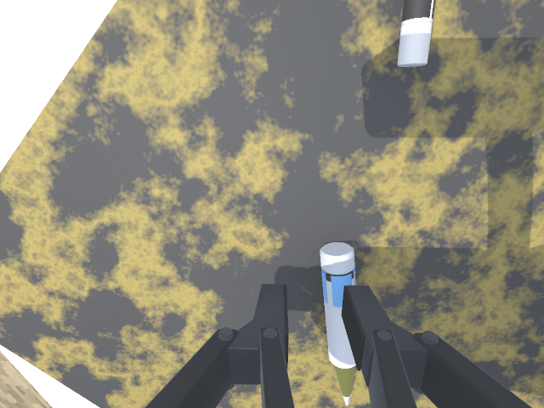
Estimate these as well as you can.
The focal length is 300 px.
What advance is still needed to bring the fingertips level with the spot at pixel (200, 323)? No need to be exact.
2 centimeters.
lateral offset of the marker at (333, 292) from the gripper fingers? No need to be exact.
1 centimeter right.
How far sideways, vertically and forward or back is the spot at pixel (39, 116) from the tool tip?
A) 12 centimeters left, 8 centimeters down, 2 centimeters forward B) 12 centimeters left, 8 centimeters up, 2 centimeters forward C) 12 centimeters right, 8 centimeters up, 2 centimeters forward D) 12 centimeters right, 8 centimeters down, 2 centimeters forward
B) 12 centimeters left, 8 centimeters up, 2 centimeters forward
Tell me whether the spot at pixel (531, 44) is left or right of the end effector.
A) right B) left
A) right
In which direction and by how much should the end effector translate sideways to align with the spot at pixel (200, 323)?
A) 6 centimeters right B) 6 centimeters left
B) 6 centimeters left
